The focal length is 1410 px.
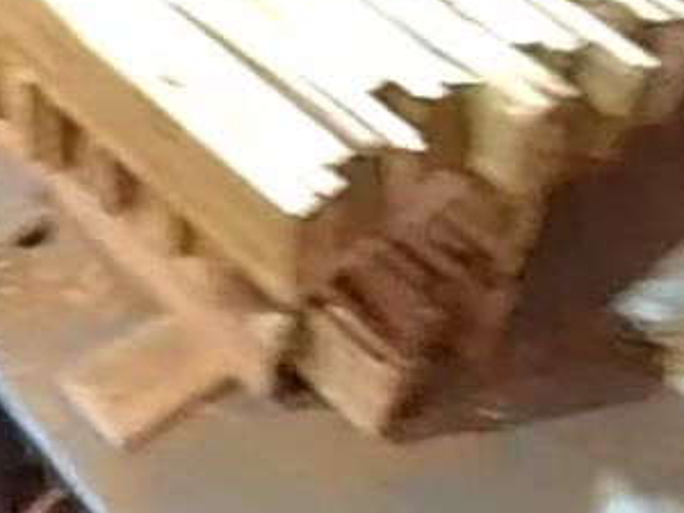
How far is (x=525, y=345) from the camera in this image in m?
1.023

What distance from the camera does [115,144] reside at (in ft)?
2.854

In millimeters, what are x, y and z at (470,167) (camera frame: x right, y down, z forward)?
(76, -53, 864)

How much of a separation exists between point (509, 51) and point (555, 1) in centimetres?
5.5

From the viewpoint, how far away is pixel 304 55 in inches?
32.85

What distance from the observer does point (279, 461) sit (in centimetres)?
95.5

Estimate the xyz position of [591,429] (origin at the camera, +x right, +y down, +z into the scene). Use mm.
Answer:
(170, 120, 988)

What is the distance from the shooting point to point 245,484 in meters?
0.948

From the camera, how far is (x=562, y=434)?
982 mm

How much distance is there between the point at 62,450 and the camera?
0.926 m

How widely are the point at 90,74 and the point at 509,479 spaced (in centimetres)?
37.7

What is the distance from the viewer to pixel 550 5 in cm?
87.7

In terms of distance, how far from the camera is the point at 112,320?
0.990 meters

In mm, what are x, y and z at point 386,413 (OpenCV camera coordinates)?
(28, 103, 920)
